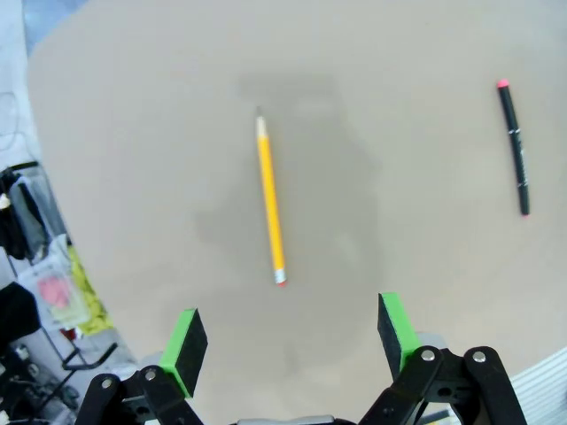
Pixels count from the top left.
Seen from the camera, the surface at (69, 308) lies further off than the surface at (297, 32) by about 38.3 inches.
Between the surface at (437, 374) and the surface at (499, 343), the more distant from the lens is the surface at (499, 343).
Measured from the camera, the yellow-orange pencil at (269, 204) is 10.8 inches away.
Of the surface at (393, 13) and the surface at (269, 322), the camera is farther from the surface at (269, 322).
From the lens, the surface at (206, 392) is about 13.8 inches away.
